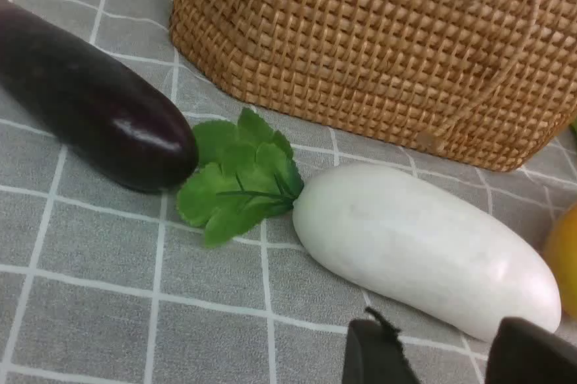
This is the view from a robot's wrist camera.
Question: Width across the radish at (423, 250), please.
Answer: 5.1 centimetres

Question: If you stretched a string from the radish at (423, 250) straight to the eggplant at (72, 92), how long would it be?
Answer: 15.8 centimetres

Question: What's the physical length of the radish at (423, 250)?
Answer: 12.0 centimetres

